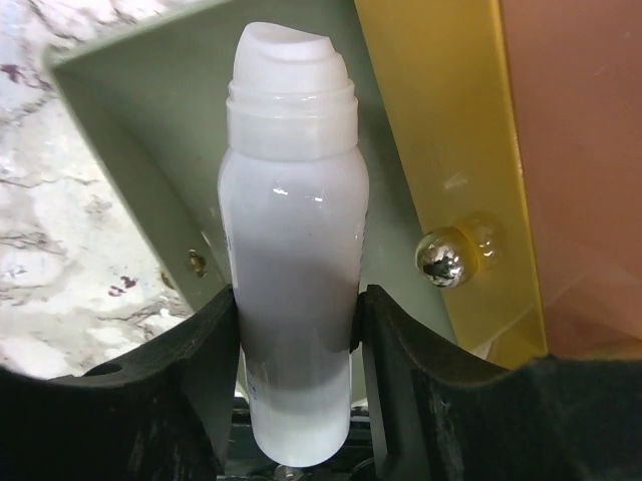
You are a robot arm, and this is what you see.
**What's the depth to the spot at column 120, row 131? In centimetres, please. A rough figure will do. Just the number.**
18

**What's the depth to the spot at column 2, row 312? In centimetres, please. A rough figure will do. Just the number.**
26

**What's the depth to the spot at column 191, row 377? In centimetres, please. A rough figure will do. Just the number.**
8

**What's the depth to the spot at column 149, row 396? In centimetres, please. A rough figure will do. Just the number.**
6

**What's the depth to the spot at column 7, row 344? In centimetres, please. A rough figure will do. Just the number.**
27

